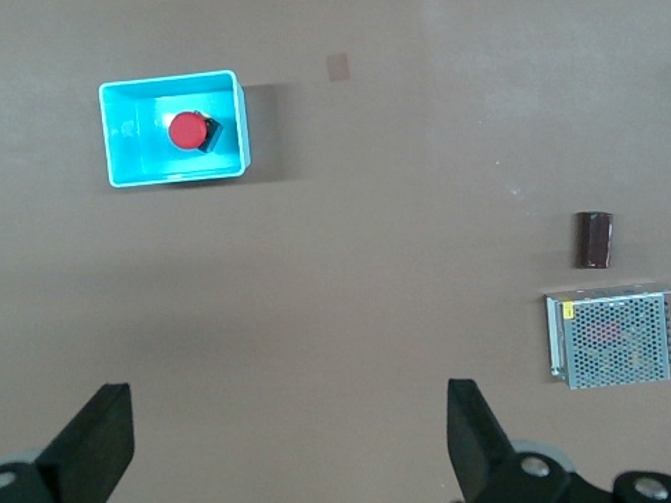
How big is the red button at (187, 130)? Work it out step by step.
True size ≈ 3.9 cm
Edges: (168, 130), (207, 130)
Size in pixels = 207 - 168 = 39 px
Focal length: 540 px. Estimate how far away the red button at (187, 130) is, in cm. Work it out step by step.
Distance = focal length × true size / size in pixels = 540 × 3.9 / 39 = 54.0 cm
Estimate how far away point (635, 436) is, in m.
0.61
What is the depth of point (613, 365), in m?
0.58
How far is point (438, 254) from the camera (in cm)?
61.1
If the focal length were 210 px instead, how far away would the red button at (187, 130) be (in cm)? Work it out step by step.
Distance = focal length × true size / size in pixels = 210 × 3.9 / 39 = 21.0 cm
